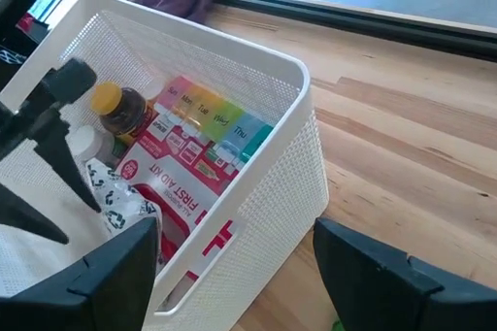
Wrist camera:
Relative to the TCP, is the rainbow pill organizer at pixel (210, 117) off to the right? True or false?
False
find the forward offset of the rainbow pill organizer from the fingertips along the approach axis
0.268 m
